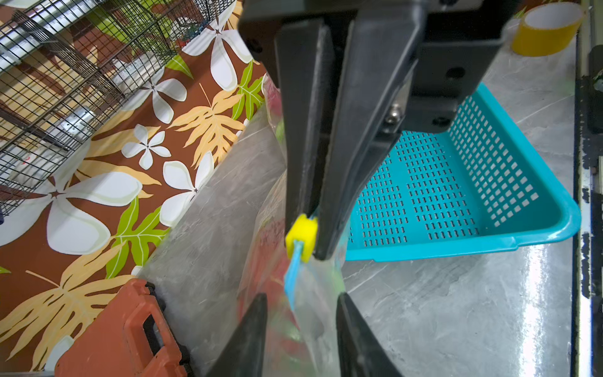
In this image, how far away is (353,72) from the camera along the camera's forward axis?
6.8cm

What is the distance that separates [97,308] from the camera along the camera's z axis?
50.0 cm

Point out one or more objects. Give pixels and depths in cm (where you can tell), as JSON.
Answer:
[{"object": "tabletop", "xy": [457, 310], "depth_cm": 28.2}, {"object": "yellow hard-plastic slider", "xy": [301, 236], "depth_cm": 7.5}, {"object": "tray", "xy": [457, 182], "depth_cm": 36.3}, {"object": "zip-top bag", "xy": [310, 313]}]

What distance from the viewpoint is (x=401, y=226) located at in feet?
1.176

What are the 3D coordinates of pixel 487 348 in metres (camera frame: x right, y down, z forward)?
(0.226, 0.184, 0.255)

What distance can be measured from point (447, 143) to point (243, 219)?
0.448 meters

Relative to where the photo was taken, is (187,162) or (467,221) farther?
(187,162)

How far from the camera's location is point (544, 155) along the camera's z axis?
0.342m

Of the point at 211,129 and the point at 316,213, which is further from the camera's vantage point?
the point at 211,129

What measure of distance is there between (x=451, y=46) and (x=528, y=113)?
478 millimetres

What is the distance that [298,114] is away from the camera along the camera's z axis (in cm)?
7.6

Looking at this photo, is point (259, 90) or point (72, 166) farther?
point (259, 90)

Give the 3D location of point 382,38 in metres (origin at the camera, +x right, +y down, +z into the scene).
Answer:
(0.025, -0.042, 0.064)

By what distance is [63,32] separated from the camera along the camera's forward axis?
359mm

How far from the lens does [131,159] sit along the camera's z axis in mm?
486

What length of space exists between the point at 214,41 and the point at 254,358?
0.695 metres

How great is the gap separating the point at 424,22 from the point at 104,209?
0.629 metres

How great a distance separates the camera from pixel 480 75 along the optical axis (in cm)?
8.7
